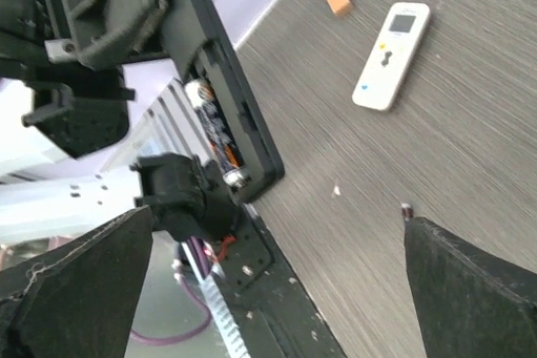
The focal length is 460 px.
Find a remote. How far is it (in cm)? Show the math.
Position in the image: (386, 68)
Endpoints: (368, 107), (414, 3)
Span in pixels = √((414 - 368)² + (107 - 3)²) = 114 px
Actual span ≈ 13.1 cm
Depth = focal length × actual span / span in pixels = 460 × 13.1 / 114 = 52.9 cm
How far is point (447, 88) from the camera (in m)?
0.486
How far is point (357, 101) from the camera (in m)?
0.526
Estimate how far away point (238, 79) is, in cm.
16.0
